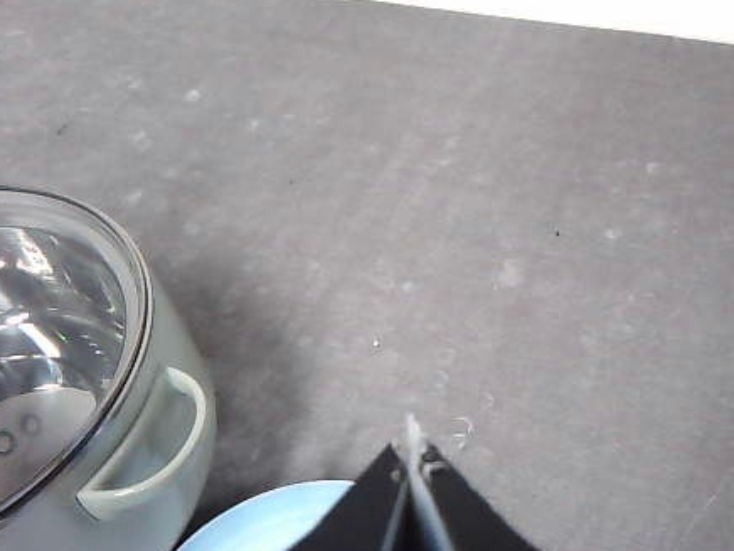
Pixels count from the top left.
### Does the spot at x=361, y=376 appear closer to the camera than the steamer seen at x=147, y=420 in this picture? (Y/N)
N.

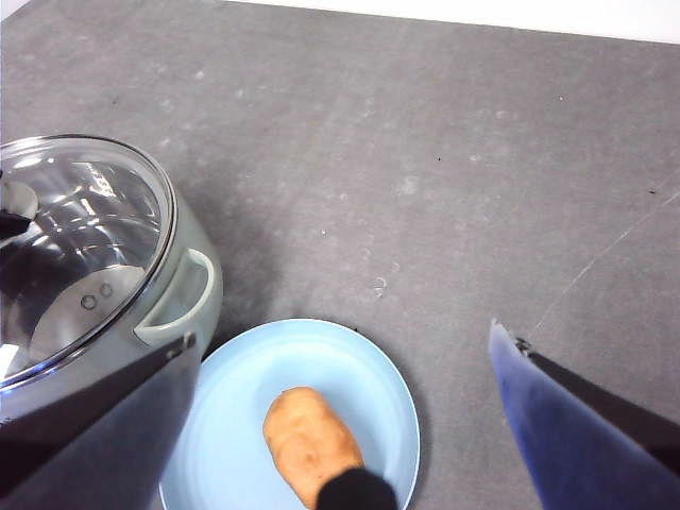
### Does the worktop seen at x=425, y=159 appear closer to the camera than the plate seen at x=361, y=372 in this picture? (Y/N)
N.

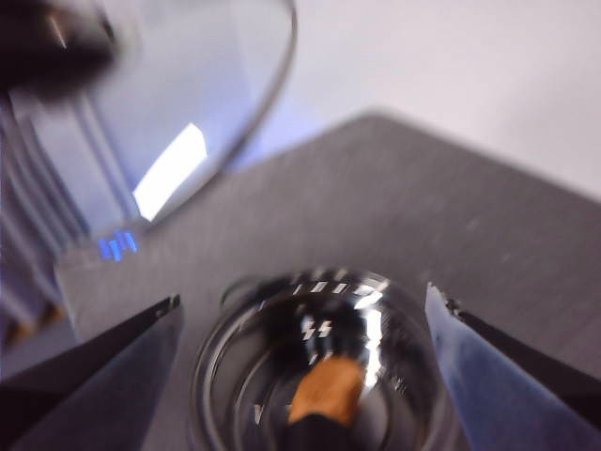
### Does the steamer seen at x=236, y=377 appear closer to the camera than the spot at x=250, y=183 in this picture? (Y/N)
Y.

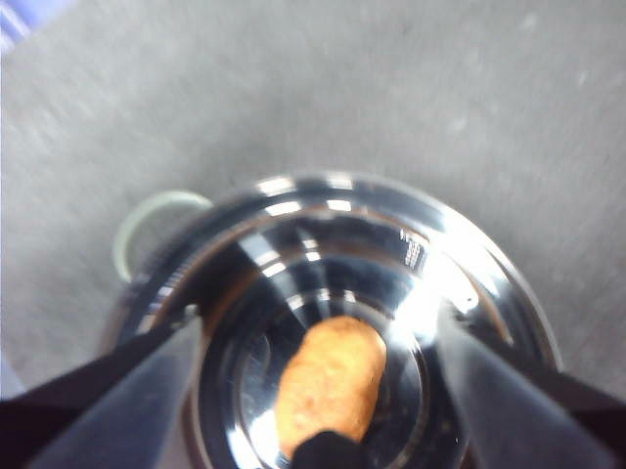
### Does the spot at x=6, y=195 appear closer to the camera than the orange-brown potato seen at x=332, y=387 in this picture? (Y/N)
N.

